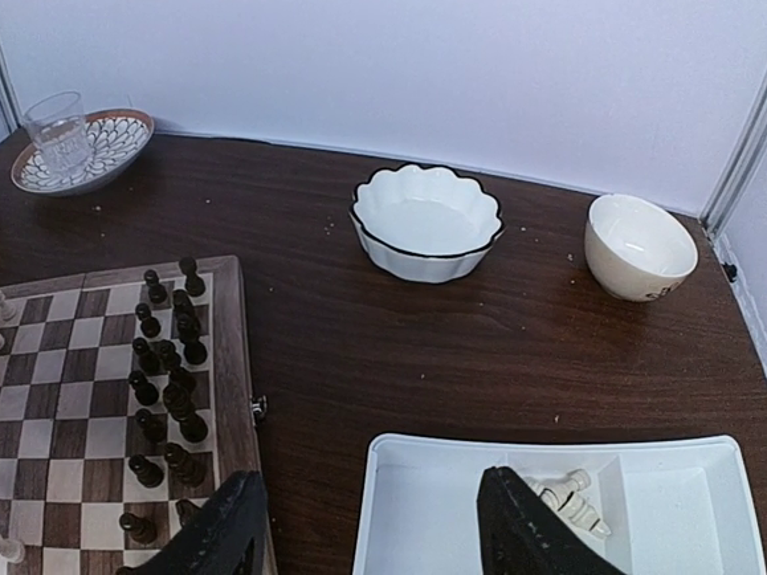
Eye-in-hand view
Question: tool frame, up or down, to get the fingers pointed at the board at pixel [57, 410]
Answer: down

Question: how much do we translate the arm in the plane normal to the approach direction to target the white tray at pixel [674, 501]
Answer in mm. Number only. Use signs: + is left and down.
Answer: (-222, 172)

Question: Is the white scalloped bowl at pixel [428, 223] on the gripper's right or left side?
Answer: right

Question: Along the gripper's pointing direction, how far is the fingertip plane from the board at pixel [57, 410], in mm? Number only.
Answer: 123

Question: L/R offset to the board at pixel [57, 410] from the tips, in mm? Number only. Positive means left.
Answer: 219

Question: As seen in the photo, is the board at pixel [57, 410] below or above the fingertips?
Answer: above

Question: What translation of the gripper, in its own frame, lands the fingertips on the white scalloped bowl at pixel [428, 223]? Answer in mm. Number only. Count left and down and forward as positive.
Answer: (-59, 62, 354)

